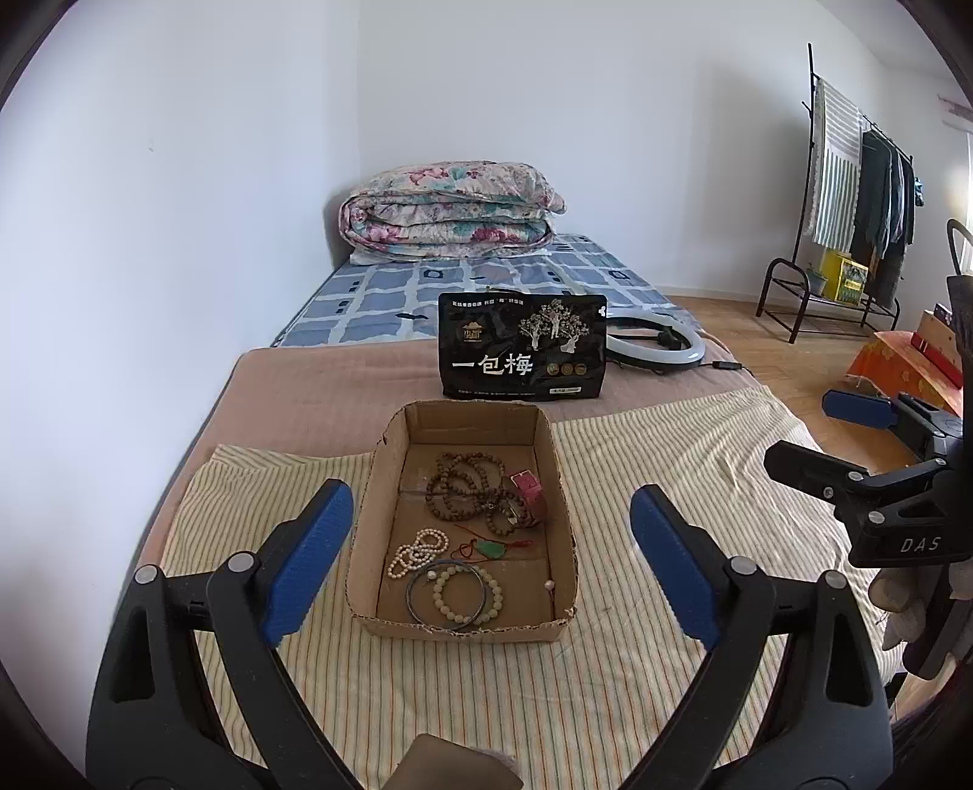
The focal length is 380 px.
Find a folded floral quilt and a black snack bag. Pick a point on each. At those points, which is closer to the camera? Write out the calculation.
Folded floral quilt: pixel (450, 209), depth ≈ 112.9 cm
Black snack bag: pixel (522, 349), depth ≈ 52.4 cm
Depths: 52.4 < 112.9
Closer: black snack bag
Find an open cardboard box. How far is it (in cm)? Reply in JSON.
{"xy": [550, 458], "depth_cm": 37.2}
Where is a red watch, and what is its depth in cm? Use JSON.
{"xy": [528, 496], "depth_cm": 32.8}
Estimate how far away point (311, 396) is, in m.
0.539
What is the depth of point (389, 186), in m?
1.032
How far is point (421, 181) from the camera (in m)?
1.048
